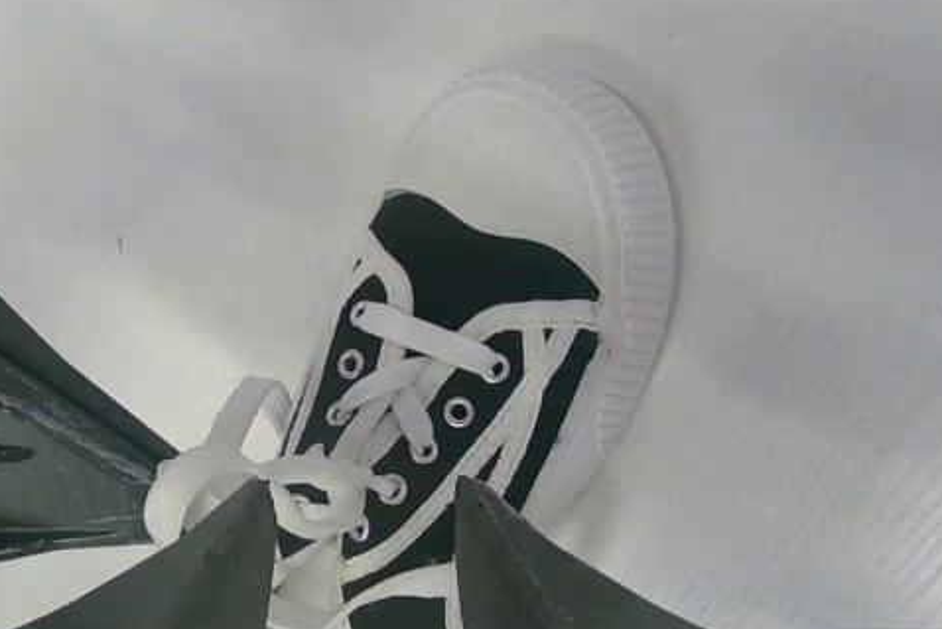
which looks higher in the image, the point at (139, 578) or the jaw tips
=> The jaw tips.
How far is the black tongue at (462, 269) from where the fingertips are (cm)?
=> 9.4 centimeters.
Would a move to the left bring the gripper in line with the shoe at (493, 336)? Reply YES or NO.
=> NO.
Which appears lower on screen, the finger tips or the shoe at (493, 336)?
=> The finger tips.
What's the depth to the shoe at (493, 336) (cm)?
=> 21.2 centimeters.
